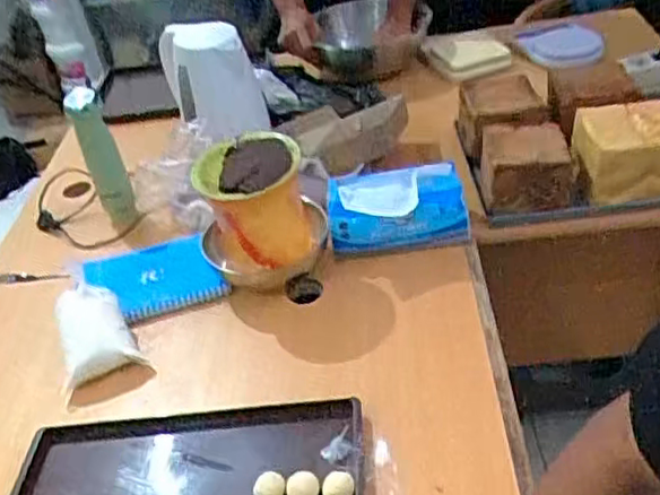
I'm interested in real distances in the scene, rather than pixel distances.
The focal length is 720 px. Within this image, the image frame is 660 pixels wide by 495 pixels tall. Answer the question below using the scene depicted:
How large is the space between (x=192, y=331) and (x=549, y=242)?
1.669ft

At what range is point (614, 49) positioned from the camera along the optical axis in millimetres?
1353

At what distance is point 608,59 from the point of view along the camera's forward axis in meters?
1.344

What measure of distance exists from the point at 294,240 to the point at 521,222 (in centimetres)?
31.8

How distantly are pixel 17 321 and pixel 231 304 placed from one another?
0.291 metres

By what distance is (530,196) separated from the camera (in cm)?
97.9

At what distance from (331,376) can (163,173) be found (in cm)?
40.4

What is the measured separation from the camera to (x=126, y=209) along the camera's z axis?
1.110 meters

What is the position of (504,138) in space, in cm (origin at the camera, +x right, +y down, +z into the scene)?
(23.6, -14.7, 96.3)

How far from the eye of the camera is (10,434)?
2.719 ft

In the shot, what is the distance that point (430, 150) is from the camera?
1.269 metres

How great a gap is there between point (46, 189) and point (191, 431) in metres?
0.583

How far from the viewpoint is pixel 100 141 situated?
1053 mm

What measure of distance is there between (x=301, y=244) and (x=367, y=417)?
0.266 meters

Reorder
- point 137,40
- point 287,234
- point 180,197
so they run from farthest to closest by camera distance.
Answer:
point 137,40 → point 180,197 → point 287,234

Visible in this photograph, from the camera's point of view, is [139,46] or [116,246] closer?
[116,246]

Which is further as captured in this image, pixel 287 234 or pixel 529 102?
pixel 529 102

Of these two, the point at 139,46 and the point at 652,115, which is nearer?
the point at 652,115

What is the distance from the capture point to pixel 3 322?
98.1cm

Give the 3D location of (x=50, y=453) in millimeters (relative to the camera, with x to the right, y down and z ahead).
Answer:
(-311, 230, 808)

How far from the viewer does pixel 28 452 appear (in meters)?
0.807

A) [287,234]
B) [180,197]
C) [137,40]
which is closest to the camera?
[287,234]

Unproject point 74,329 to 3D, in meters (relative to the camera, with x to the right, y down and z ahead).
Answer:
(-0.311, 0.100, 0.881)
